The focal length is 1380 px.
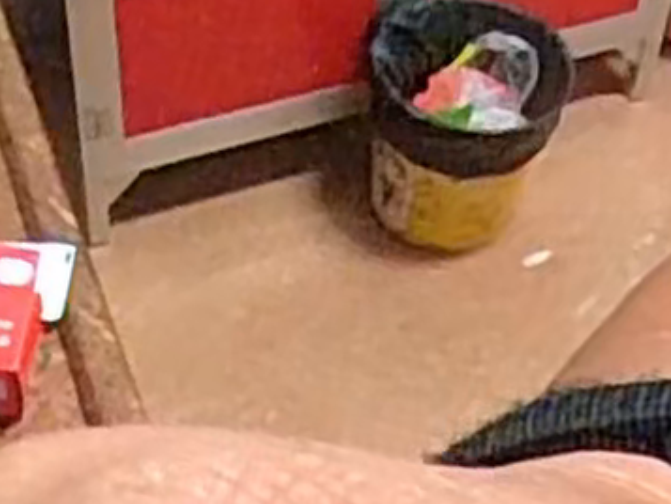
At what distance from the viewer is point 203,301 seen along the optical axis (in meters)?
1.566

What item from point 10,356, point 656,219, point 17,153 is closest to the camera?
point 10,356

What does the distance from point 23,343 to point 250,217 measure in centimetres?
109.6

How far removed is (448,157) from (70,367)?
3.202 feet

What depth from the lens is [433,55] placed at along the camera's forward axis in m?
1.549

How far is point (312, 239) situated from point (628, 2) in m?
0.487

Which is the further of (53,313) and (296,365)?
(296,365)

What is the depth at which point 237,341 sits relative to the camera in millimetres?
1545

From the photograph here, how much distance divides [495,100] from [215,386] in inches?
17.46

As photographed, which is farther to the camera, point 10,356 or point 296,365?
point 296,365

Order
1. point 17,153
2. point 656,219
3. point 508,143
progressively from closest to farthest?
point 17,153
point 508,143
point 656,219

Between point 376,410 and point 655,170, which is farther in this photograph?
point 655,170

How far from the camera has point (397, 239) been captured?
161.1 centimetres

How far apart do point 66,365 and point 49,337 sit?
0.015m

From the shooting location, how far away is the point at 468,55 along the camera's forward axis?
5.097 feet

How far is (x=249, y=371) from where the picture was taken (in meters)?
1.517

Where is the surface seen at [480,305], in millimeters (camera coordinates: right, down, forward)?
(163, 60, 1586)

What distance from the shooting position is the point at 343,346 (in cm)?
154.8

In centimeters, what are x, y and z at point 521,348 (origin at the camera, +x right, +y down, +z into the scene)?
(20.0, 10.5, 152.3)

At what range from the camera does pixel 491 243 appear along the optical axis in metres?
1.626

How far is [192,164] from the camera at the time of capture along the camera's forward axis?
161.5 cm

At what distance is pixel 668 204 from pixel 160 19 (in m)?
0.645

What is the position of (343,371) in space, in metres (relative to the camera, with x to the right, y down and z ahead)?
(0.008, 0.132, 1.533)
